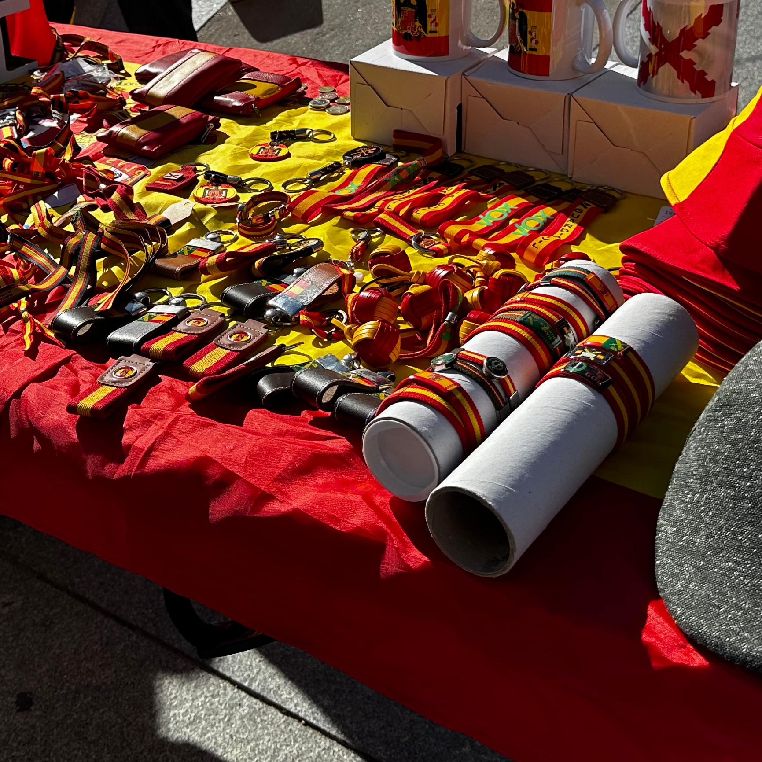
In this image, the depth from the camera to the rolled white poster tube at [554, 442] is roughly 857mm.
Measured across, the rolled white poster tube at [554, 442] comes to 56mm.
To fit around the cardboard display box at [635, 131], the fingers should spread 106mm.
